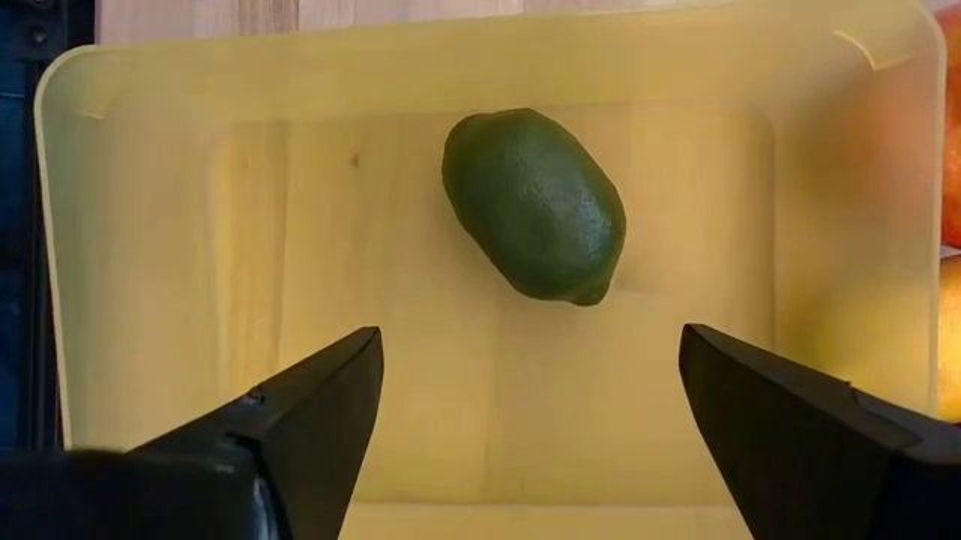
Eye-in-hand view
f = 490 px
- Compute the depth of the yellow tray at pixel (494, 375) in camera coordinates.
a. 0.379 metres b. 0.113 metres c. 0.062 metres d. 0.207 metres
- d
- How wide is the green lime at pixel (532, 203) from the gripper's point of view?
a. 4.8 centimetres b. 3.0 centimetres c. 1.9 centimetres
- a
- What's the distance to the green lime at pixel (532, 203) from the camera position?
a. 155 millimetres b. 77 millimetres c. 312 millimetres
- a
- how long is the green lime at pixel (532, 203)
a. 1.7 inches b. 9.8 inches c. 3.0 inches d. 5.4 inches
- c
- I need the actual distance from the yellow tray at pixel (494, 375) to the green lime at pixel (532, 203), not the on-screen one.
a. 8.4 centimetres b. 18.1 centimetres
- a
